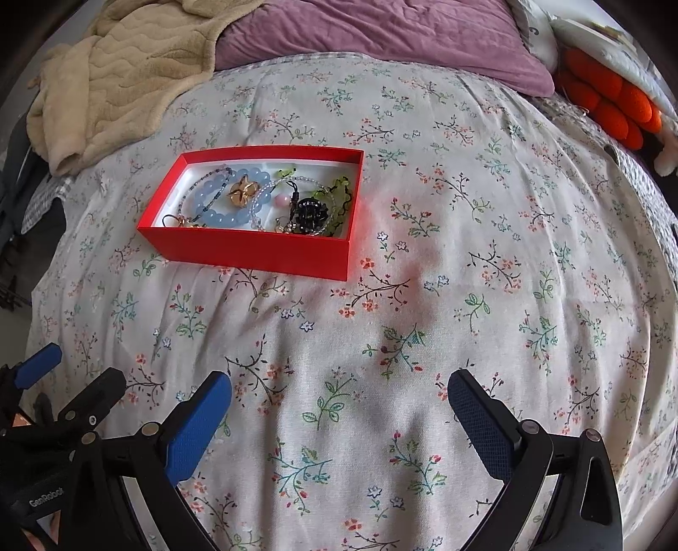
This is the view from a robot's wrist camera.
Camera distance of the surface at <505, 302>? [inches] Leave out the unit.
7.3
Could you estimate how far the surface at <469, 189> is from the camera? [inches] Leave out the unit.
9.1
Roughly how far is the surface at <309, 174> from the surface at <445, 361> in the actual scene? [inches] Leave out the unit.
7.0
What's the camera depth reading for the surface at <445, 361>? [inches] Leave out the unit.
6.7
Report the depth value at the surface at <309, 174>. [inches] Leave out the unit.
7.8
